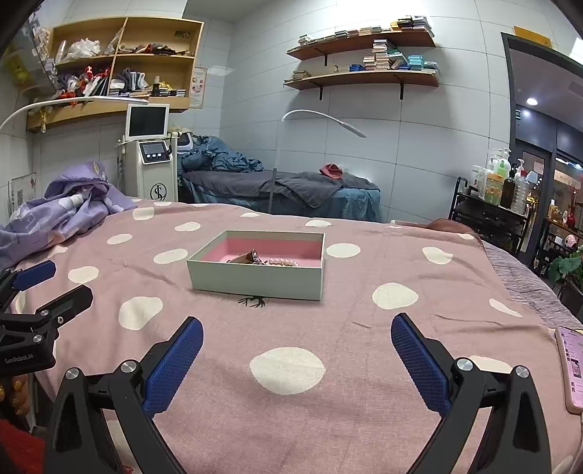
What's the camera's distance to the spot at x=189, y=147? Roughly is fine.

The spot at x=189, y=147 sits 219 cm from the camera.

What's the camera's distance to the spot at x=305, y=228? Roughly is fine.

The spot at x=305, y=228 sits 59 cm from the camera.

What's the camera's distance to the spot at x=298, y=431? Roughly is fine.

The spot at x=298, y=431 sits 13 cm from the camera.

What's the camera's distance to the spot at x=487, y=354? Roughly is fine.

The spot at x=487, y=354 sits 16 cm from the camera.

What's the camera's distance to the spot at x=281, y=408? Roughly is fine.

The spot at x=281, y=408 sits 15 cm from the camera.

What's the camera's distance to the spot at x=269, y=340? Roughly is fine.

The spot at x=269, y=340 sits 23 cm from the camera.

